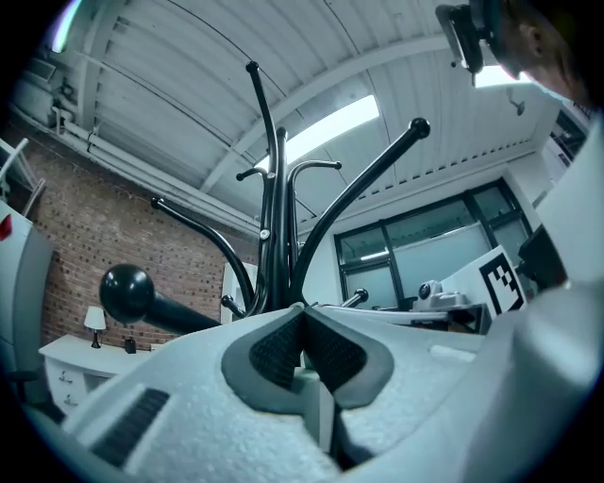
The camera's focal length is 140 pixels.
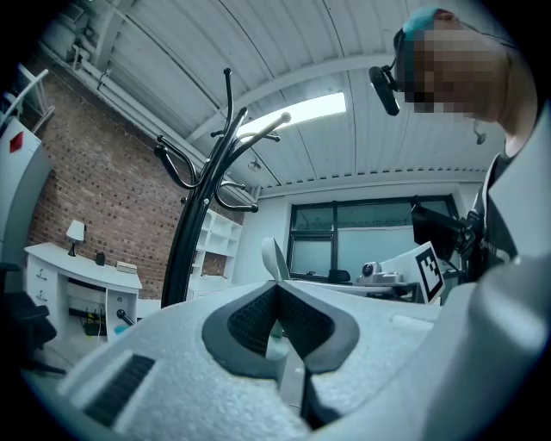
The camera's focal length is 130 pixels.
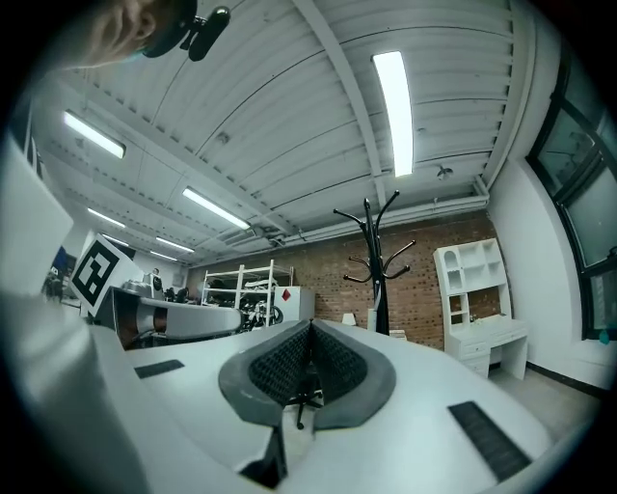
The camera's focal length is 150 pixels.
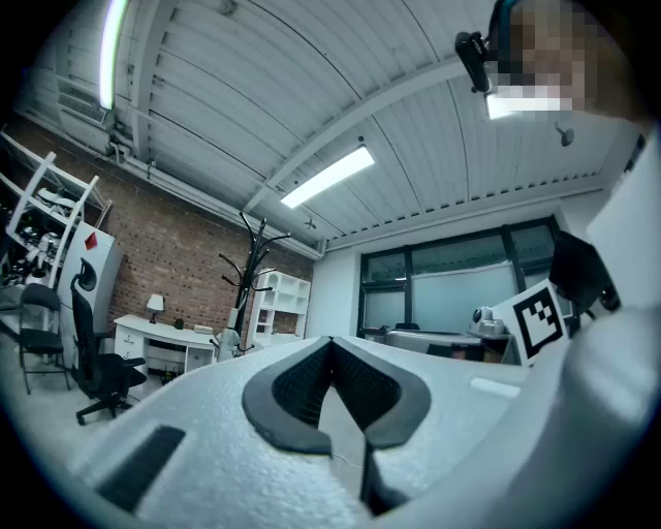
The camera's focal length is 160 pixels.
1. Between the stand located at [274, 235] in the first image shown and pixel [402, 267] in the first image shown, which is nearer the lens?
The stand located at [274, 235] in the first image shown.
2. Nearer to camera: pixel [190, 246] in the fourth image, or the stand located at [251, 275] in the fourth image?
The stand located at [251, 275] in the fourth image.
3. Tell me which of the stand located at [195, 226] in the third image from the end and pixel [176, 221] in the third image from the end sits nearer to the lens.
The stand located at [195, 226] in the third image from the end.
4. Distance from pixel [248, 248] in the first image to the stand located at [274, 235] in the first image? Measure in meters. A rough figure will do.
About 2.4 meters.
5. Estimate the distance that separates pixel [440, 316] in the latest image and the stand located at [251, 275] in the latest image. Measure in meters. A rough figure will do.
About 2.6 meters.
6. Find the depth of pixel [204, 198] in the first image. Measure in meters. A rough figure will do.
About 1.5 meters.
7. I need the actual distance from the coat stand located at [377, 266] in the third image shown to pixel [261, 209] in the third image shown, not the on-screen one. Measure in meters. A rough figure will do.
About 2.4 meters.
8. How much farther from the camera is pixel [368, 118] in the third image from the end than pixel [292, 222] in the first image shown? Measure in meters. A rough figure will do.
1.0 meters.
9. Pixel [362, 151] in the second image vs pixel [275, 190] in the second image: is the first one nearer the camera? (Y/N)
Y.
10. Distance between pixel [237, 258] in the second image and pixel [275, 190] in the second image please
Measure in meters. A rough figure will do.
About 1.7 meters.
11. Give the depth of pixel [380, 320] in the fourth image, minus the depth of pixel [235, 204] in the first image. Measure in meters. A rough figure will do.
0.4 meters.
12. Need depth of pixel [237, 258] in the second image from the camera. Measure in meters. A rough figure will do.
About 2.7 meters.
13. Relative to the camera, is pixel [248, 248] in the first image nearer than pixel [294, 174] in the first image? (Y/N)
N.
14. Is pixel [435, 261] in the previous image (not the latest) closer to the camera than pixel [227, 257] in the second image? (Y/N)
Y.
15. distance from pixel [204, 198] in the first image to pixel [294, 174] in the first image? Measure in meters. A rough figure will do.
About 1.7 meters.
